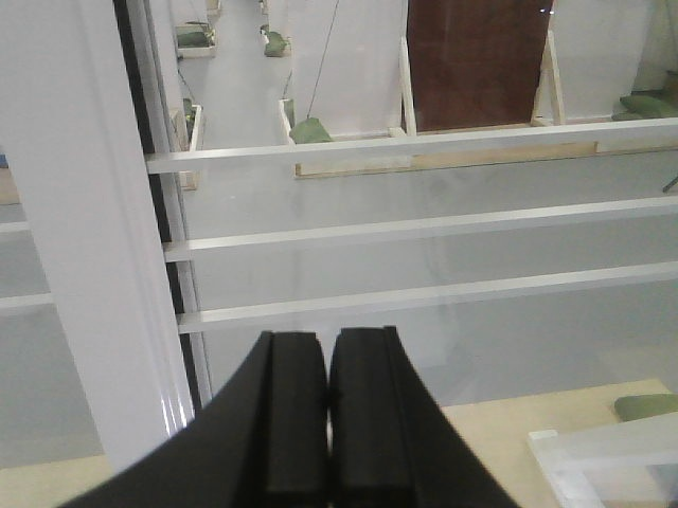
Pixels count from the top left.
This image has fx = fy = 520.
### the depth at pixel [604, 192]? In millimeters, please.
Approx. 379 mm.

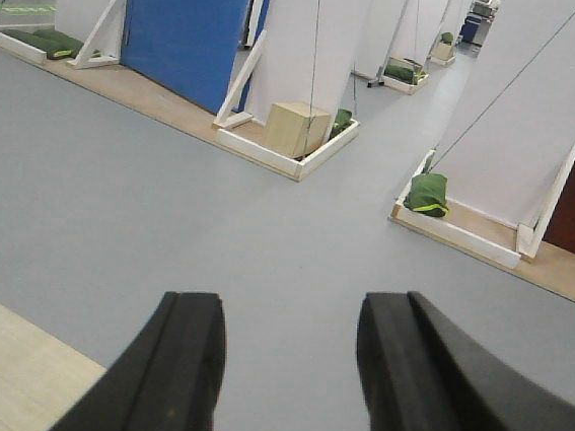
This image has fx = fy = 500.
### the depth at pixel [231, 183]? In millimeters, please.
Approx. 2403 mm.

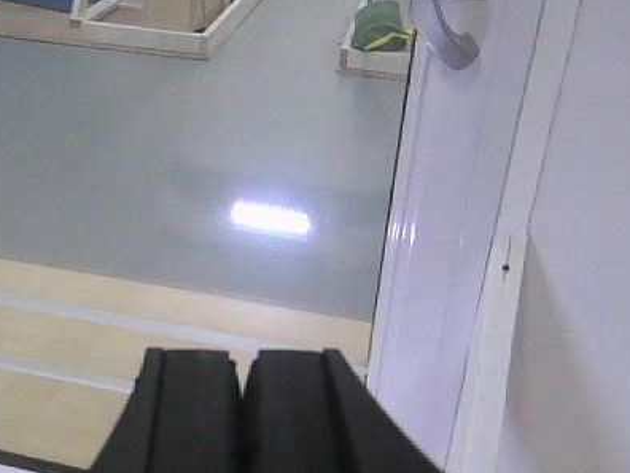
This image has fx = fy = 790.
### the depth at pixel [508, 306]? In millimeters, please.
Approx. 812 mm.

